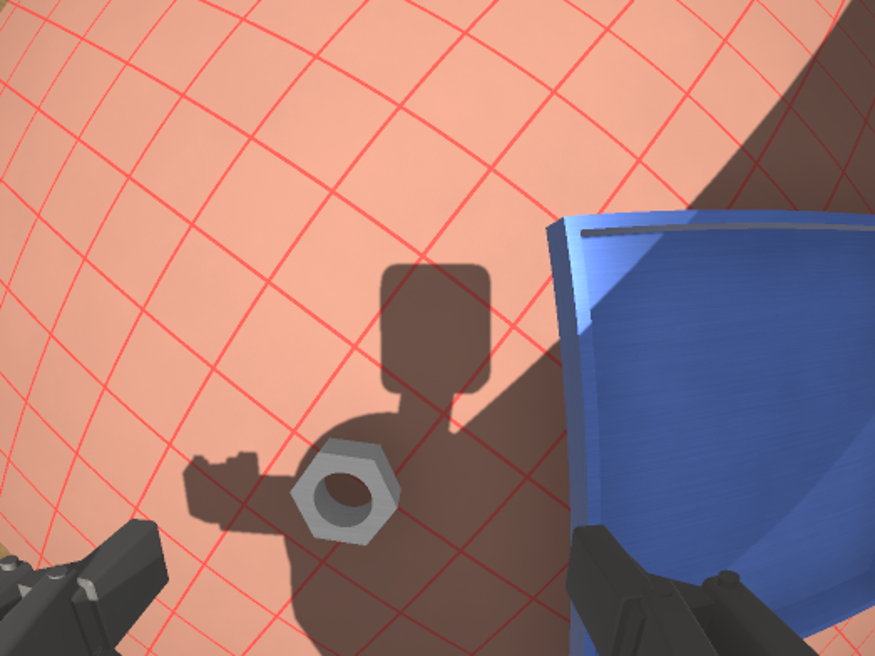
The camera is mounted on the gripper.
Is the separation between the tray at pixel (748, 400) and the tool tip below 40 cm?
Answer: Yep.
Shift needed to aim at the spot at pixel (551, 143), excluding any forward motion? (Unit: cm) Number only. Count right and down as positive.
Answer: (7.0, -12.7)
Fingertips to the spot at pixel (646, 357), what's the distance? (Unit: cm) Number only.
Answer: 15.0
The spot at pixel (109, 156) closer than 50 cm to the fingertips?
Answer: Yep.
how far in front of the tool tip is the nut, along the approach
(Unit: cm) Number only.
Answer: 9.4
Does the nut lie left or right of the jaws?
Answer: left
How far past the fingertips, in the pointing direction, is the spot at pixel (551, 143)? (Unit: cm) Number only.
Answer: 9.7
